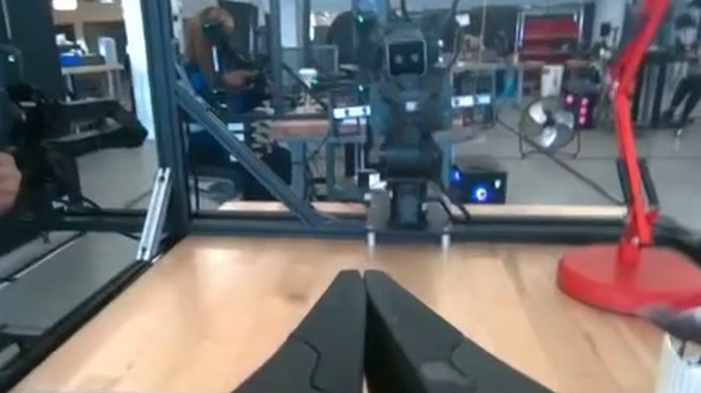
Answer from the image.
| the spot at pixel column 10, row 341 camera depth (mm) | 450 |
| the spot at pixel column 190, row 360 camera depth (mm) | 484 |
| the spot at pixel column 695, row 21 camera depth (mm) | 4052 |
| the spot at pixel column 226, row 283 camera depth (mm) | 668 |
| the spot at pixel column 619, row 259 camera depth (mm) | 659 |
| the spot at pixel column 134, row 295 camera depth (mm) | 628 |
